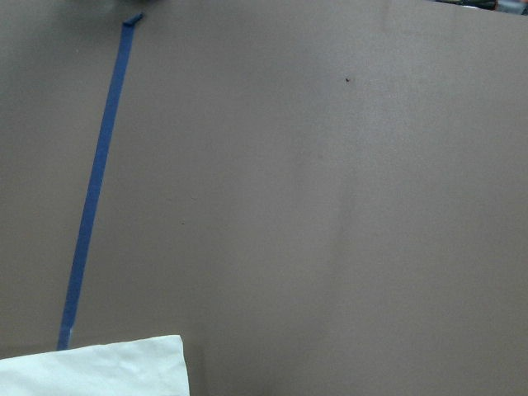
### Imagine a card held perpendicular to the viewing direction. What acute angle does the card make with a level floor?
Approx. 7°.

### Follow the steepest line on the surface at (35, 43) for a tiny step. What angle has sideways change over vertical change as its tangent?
Approx. 90°.

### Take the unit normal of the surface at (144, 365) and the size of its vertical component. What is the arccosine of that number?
Approx. 8°.

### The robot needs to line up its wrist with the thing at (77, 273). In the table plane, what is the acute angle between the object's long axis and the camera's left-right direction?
Approx. 80°.

